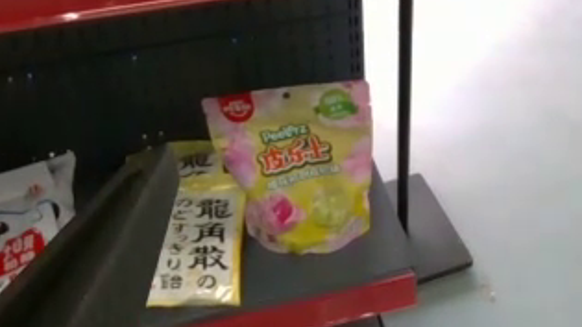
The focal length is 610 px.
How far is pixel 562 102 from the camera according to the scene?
1627 mm

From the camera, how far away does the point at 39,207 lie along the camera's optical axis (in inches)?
30.01

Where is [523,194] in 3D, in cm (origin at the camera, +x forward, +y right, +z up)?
(139.4, 55.7, -7.5)

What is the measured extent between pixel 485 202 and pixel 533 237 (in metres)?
0.14

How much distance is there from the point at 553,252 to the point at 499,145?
1.161ft

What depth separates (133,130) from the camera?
86.2cm

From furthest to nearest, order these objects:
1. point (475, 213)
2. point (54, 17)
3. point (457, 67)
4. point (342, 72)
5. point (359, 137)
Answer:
point (457, 67) → point (475, 213) → point (342, 72) → point (359, 137) → point (54, 17)

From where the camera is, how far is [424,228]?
4.309 ft

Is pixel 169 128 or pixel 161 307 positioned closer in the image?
pixel 161 307

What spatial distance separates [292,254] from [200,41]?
29.3 cm

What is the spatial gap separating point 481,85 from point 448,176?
38.3cm

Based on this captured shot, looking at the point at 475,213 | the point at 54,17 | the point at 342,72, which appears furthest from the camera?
the point at 475,213

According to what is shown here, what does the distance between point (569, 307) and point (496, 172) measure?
0.40 metres

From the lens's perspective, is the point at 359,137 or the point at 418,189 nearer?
the point at 359,137

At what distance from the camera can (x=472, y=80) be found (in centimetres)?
171.8

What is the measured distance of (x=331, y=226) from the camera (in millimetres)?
706

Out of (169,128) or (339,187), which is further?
(169,128)

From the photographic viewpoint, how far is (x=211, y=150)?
851mm

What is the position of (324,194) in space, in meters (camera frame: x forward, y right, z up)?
(0.685, 0.040, -0.036)

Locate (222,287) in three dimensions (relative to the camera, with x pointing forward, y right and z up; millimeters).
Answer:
(689, -73, -139)

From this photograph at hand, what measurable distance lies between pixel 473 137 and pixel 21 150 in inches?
42.77

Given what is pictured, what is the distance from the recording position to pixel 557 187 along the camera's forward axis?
1.41 m

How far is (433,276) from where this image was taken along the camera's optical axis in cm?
124.2
